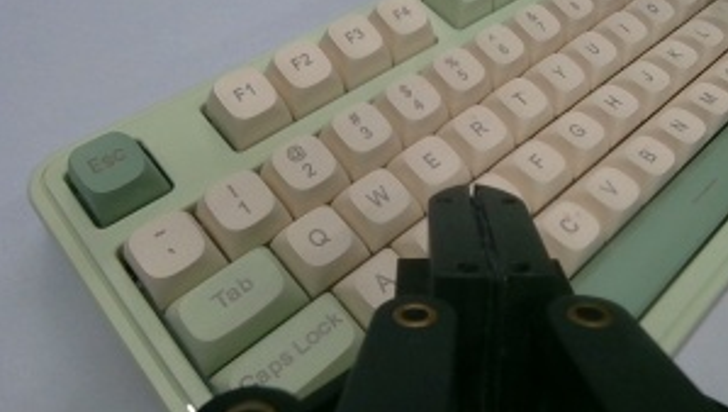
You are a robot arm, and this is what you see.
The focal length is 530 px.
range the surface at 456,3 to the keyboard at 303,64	6 cm
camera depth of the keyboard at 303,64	15 cm
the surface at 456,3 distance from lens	17 cm
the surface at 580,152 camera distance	15 cm
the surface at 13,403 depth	14 cm
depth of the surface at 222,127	15 cm
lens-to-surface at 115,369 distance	14 cm
